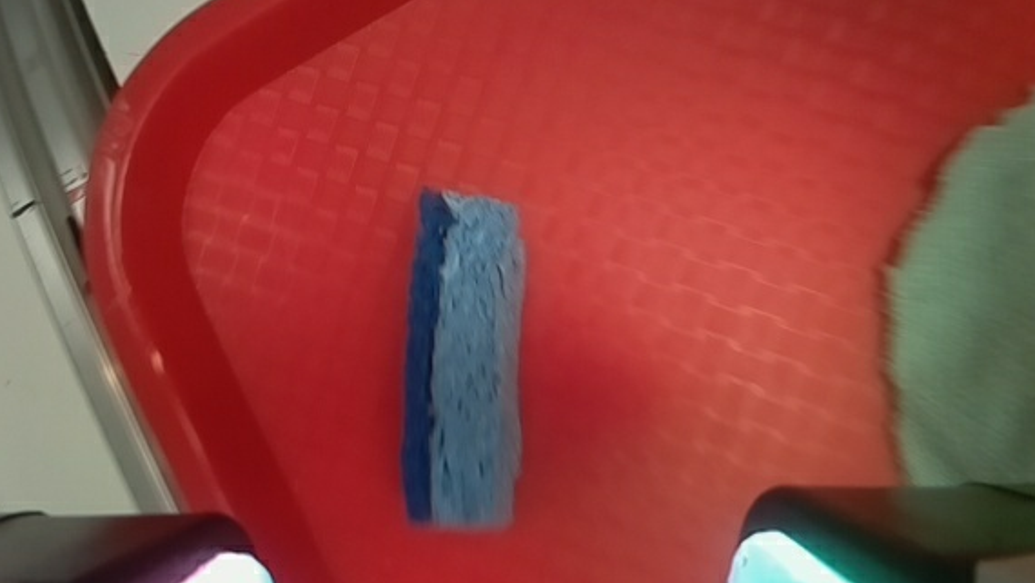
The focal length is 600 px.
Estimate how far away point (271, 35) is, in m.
0.143
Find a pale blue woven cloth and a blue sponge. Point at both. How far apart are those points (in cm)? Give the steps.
Pale blue woven cloth: pixel (992, 309), depth ≈ 12.2 cm
Blue sponge: pixel (462, 356), depth ≈ 11.9 cm
Gap across the image ≈ 11.6 cm
Depth gap = 12.2 − 11.9 = 0.3 cm
Straight-line distance = √(gap across the image² + depth gap²) = √(11.6² + 0.3²) = 11.6 cm
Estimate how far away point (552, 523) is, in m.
0.145
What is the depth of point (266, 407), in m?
0.152
